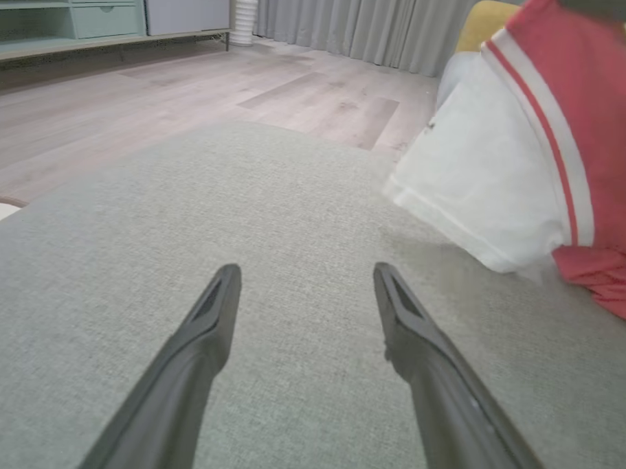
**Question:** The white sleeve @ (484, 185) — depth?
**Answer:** Looks like 23.6 cm.

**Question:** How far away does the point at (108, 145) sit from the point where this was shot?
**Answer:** That's 113.9 cm.

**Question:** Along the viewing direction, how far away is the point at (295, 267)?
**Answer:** 23.6 cm from the camera.

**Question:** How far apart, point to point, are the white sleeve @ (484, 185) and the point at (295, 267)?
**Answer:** It's about 14.4 cm.

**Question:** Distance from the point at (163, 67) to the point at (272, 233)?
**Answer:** About 222.3 cm apart.

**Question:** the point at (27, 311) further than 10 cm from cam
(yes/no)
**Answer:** yes

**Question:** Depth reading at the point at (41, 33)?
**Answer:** 153.7 cm, roughly.

